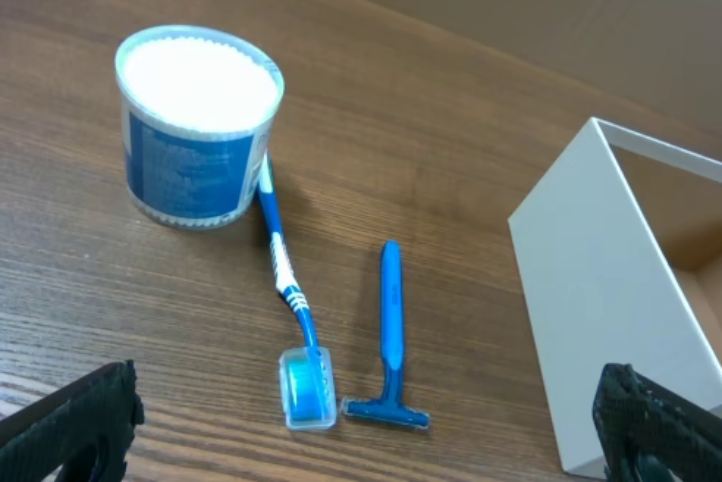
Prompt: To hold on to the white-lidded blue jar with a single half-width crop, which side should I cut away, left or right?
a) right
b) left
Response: a

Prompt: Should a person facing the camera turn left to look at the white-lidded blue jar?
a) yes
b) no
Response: b

